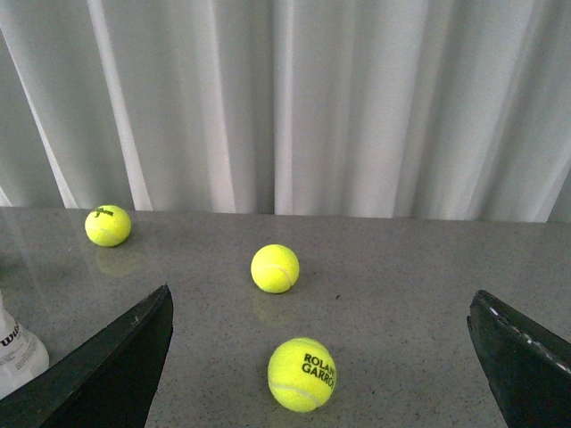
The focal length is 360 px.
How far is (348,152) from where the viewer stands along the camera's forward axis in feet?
2.20

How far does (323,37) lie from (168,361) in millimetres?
506

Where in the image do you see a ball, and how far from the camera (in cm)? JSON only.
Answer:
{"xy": [302, 374], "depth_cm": 32.4}

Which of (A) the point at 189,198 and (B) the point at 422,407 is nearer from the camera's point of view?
(B) the point at 422,407

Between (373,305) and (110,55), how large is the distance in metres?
0.54

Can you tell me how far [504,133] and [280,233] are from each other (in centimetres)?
44.7

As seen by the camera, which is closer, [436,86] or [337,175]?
[436,86]

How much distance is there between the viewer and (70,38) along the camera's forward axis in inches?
22.55

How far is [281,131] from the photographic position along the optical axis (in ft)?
2.03

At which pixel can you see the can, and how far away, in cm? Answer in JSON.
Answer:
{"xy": [12, 349], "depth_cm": 35.1}

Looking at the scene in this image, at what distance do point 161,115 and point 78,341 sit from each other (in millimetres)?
389

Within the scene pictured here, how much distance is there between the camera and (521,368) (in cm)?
7.9

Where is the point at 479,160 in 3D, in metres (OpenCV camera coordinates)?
(0.343, -0.102, 0.625)

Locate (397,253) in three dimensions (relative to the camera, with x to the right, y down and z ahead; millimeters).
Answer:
(187, 60, 597)

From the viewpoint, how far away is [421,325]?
457 millimetres

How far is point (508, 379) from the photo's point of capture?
0.275 ft

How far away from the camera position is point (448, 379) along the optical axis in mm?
389

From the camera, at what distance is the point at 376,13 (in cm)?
53.0

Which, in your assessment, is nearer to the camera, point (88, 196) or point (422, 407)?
point (422, 407)
